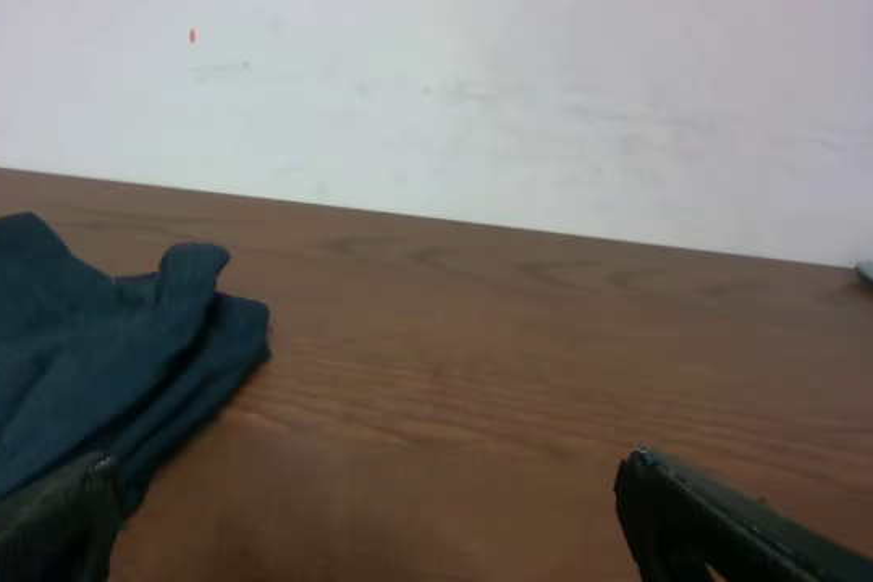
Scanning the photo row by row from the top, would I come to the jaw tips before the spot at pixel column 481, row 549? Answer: yep
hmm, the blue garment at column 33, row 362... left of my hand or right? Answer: left
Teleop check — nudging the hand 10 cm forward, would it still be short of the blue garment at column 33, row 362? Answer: yep
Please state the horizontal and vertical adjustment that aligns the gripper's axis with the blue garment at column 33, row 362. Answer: left 17.5 cm, then down 7.8 cm
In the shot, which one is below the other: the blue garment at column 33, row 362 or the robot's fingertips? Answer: the robot's fingertips
